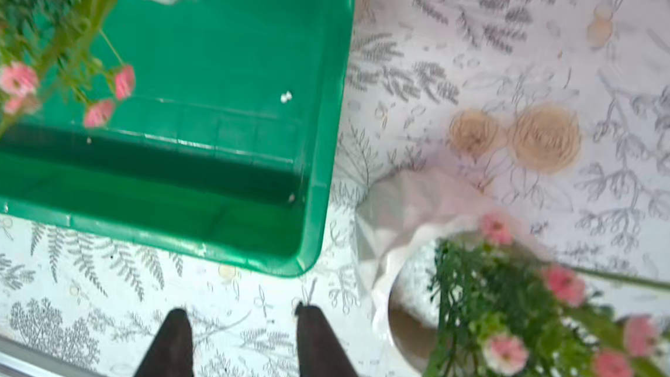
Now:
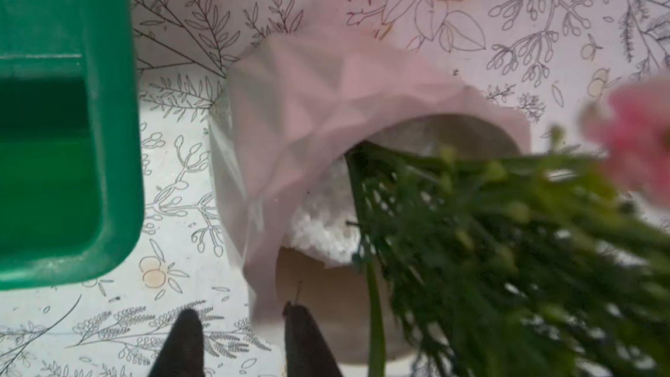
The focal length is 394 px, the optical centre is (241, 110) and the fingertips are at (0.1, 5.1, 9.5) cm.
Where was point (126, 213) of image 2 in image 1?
[312, 247]
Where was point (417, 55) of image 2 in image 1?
[511, 205]
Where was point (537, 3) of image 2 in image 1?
[620, 186]
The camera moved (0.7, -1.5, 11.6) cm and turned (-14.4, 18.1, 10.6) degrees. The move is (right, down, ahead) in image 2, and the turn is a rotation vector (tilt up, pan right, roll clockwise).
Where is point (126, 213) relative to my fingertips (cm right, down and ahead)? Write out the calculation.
Match in image 1: (312, 247)
Lens distortion: small
With the camera's turn undone = (312, 247) rotated by (14.4, -18.1, -10.6) degrees = (200, 139)
Shift in x = 200 − 126 = 74 px
Pixels from centre = 200 − 241 = -41 px
Depth = (focal length × move right − pixels from centre × move ahead) ÷ shift = (394 × 0.7 − (-41) × 11.6) ÷ 74 = (275.8 − (-475.6)) ÷ 74 = 751.4 ÷ 74 = 10.2 cm
Right of the camera ≈ -3.0 cm
Down from the camera ≈ 2.5 cm
From the fingertips = (right, down, depth) − fingertips = (-3.0, 2.5, 10.2) − (0.1, 5.1, 9.5) = (-3.1, -2.6, 0.7) cm
Between the fingers? no
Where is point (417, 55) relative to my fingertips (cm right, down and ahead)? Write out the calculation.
Match in image 1: (511, 205)
Lens distortion: small
With the camera's turn undone = (511, 205) rotated by (14.4, -18.1, -10.6) degrees = (356, 65)
Shift in x = 356 − 417 = -61 px
Pixels from centre = 356 − 241 = 115 px
Depth = (focal length × move right − pixels from centre × move ahead) ÷ shift = (394 × 0.7 − 115 × 11.6) ÷ (-61) = (275.8 − 1334) ÷ (-61) = -1058.2 ÷ (-61) = 17.3 cm
Right of the camera = (x − centre x) × depth ÷ focal length = (417 − 241) × 17.3 ÷ 394 = 7.7 cm
Down from the camera = (y − centre y) × depth ÷ focal length = (55 − 110) × 17.3 ÷ 394 = -2.4 cm
From the fingertips = (right, down, depth) − fingertips = (7.7, -2.4, 17.3) − (0.1, 5.1, 9.5) = (7.6, -7.5, 7.8) cm
Between the fingers? no
